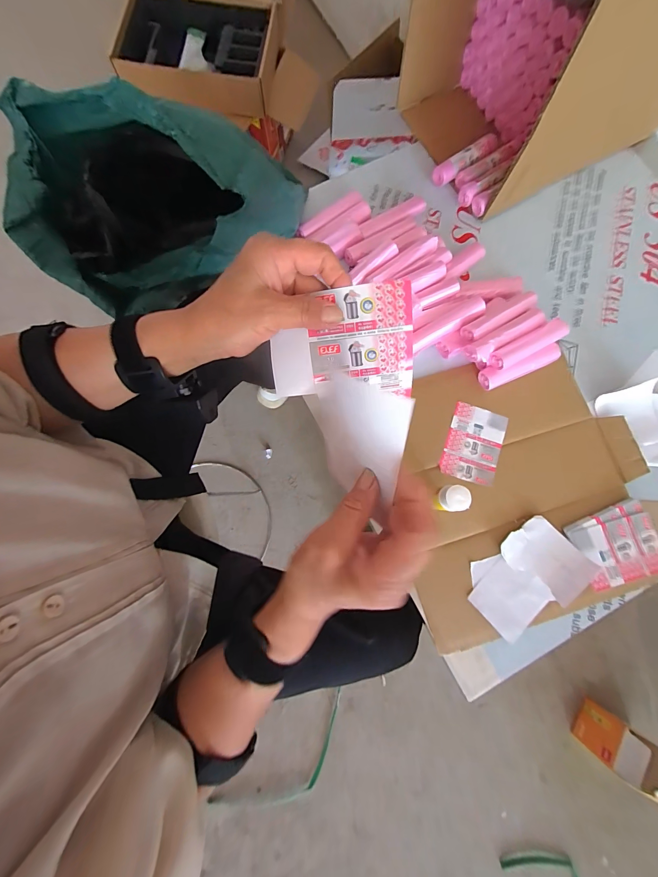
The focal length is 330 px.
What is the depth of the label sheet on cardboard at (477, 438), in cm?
47.1
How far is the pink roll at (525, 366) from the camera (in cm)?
48.0
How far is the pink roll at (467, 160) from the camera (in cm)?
54.5
